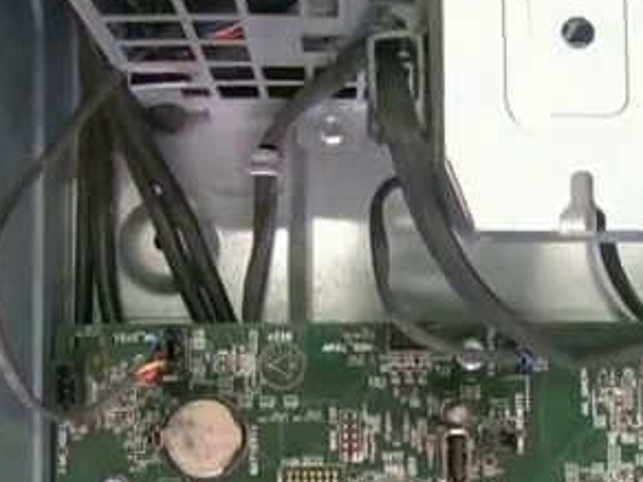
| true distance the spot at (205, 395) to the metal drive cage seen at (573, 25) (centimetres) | 13 |
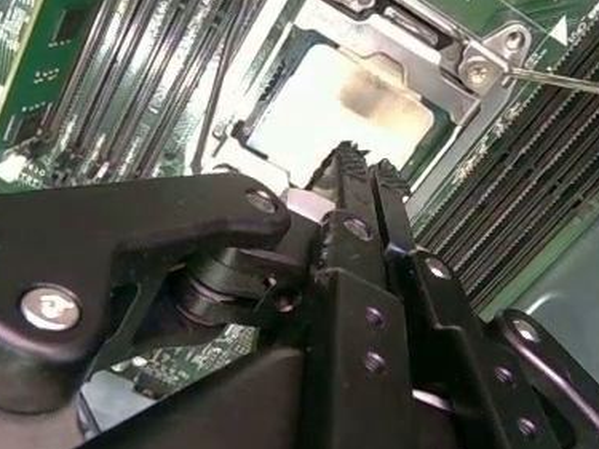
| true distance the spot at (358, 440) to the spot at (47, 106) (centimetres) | 15 |
